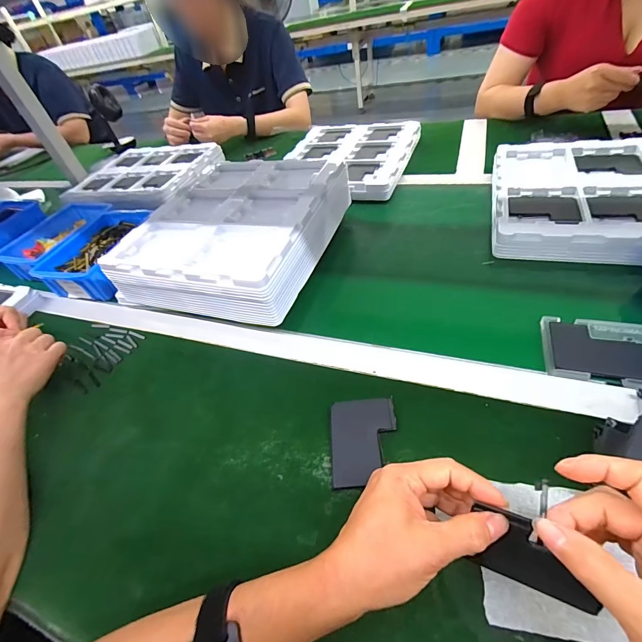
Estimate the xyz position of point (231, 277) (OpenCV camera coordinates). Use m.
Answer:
(-0.107, -0.052, 0.410)

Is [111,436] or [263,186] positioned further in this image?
[263,186]

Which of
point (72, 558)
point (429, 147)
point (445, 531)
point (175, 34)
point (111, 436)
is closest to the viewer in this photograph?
point (445, 531)

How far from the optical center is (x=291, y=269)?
0.451 metres

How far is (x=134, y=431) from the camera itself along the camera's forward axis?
391 millimetres

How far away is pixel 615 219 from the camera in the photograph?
0.456 meters

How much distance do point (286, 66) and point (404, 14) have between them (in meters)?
1.840

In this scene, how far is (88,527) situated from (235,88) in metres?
1.145

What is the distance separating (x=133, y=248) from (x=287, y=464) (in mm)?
381

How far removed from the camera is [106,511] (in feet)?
1.092

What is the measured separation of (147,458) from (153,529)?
7.2cm

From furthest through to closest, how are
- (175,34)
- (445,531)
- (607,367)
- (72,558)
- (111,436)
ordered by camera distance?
1. (175,34)
2. (111,436)
3. (607,367)
4. (72,558)
5. (445,531)

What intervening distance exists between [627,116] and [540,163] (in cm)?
33.7

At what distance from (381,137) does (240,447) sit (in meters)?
0.739

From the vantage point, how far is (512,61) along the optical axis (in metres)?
0.772

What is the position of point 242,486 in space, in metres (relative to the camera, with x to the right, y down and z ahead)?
(-0.076, 0.161, 0.336)

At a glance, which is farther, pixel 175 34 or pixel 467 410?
pixel 175 34

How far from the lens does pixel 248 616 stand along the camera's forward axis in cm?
21.1

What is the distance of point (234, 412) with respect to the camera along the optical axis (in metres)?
0.397

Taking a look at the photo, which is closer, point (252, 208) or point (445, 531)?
point (445, 531)

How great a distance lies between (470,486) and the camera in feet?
0.771

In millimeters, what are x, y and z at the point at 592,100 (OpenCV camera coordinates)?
(497, -404, 631)

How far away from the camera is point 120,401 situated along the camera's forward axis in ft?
1.384
